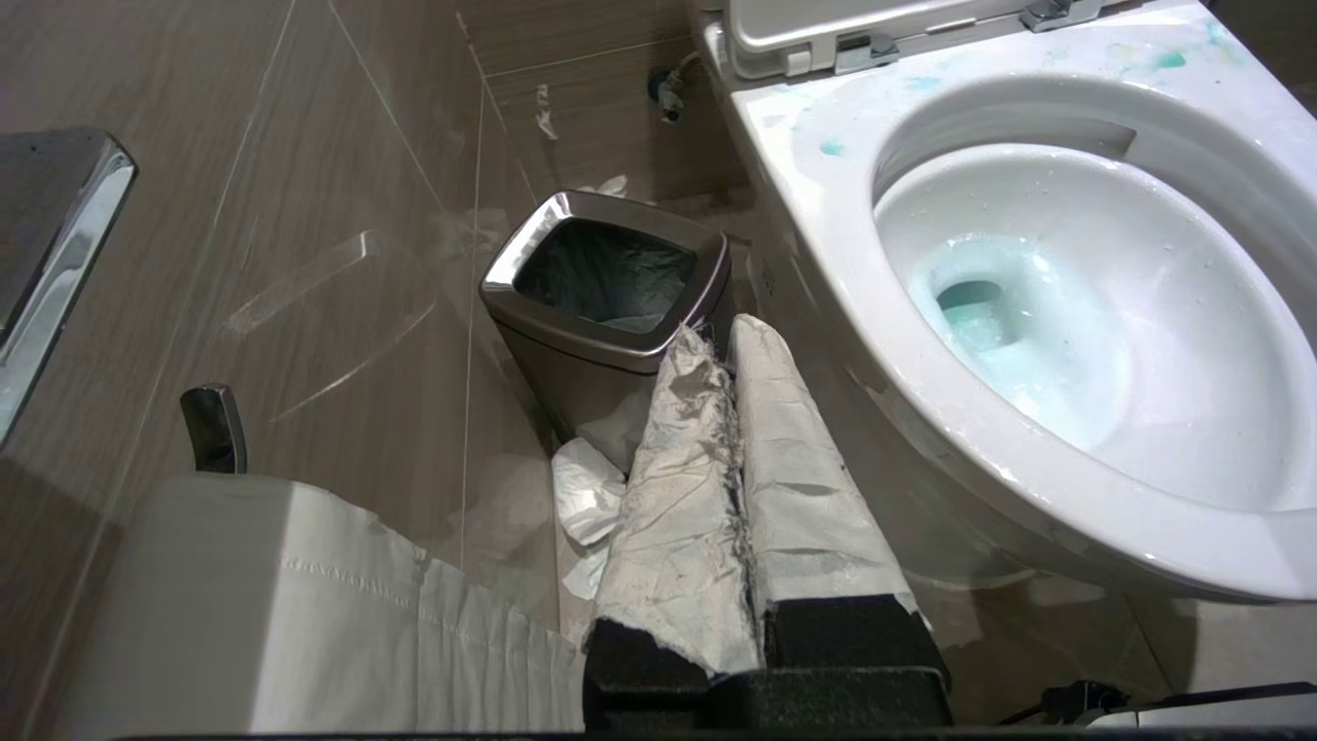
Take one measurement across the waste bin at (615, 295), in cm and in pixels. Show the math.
Real size ≈ 23.6 cm
Edges: (536, 395), (678, 216)
Apparent size = √((678 − 536)² + (395 − 216)²) = 228 px
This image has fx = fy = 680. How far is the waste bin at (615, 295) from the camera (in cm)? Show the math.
Depth = focal length × real size ÷ apparent size = 680 × 23.6 ÷ 228 = 70.4 cm
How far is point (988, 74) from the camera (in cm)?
52.7
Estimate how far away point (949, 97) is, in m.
0.533
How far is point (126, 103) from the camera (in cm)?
26.8
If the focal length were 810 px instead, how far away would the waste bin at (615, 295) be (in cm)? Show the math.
Depth = focal length × real size ÷ apparent size = 810 × 23.6 ÷ 228 = 83.8 cm
